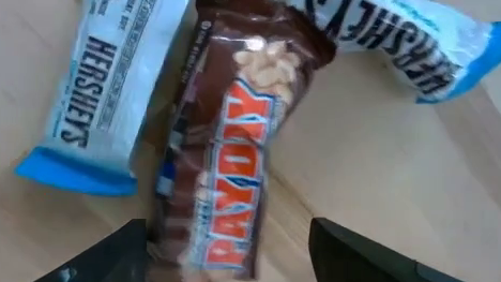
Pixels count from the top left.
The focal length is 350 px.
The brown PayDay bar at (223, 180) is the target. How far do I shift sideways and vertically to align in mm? Left by 6 millimeters, up by 22 millimeters
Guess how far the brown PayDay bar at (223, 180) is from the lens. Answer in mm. 95 millimeters
